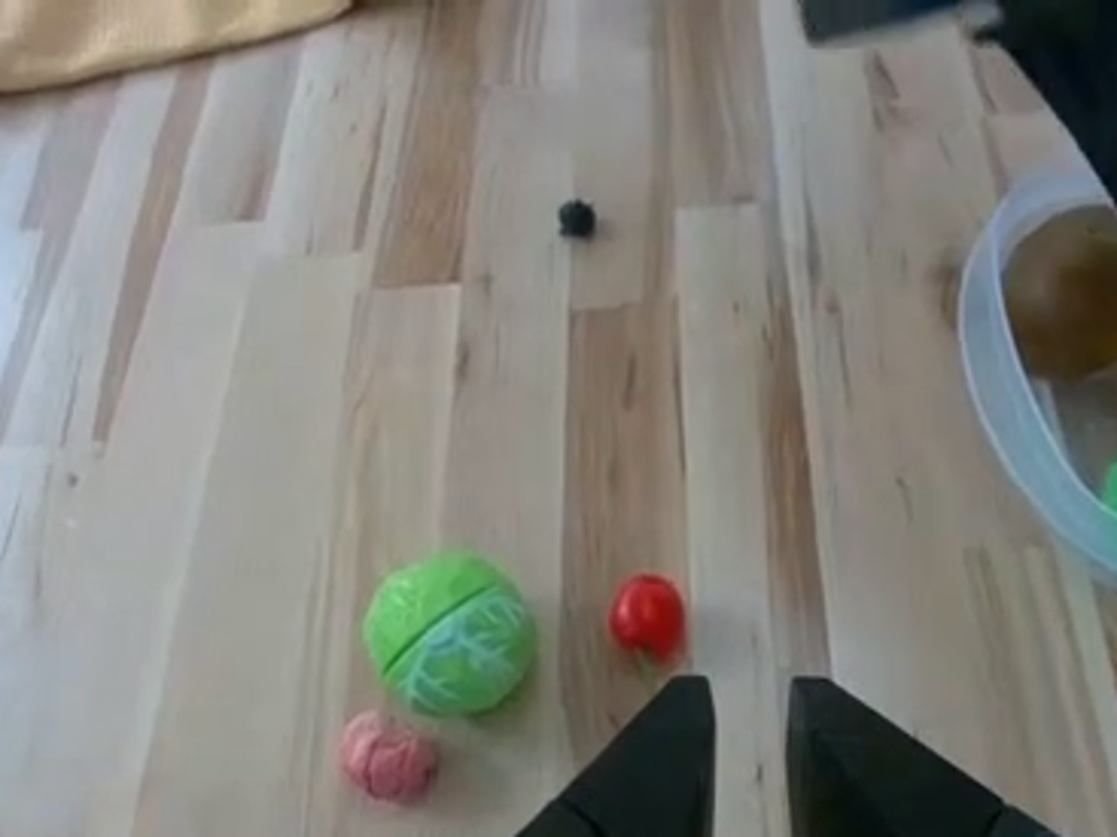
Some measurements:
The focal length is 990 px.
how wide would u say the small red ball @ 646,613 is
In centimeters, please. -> about 2.4cm
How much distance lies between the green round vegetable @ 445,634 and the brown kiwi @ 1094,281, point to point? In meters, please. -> about 0.230m
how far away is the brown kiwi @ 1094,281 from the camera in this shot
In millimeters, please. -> about 315mm
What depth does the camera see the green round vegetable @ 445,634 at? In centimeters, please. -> about 27.9cm
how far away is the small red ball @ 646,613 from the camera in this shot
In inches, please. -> about 11.8in
